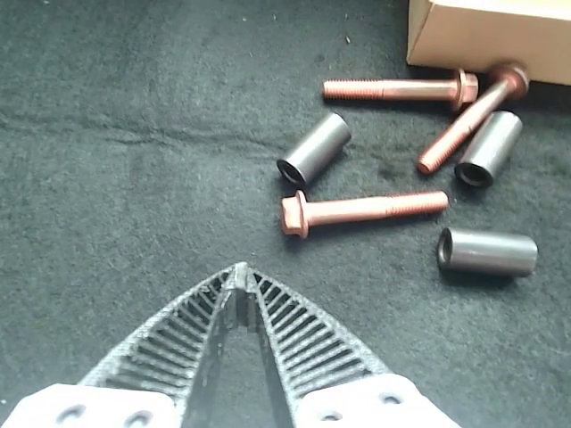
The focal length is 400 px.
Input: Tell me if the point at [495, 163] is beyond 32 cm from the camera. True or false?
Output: False.
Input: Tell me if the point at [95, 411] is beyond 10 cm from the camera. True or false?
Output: False.
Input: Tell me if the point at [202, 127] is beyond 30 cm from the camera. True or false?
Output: False.
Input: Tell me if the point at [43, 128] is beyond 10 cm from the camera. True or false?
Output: True.
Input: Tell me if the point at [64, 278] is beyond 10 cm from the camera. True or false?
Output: True.
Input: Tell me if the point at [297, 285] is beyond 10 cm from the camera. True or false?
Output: True.
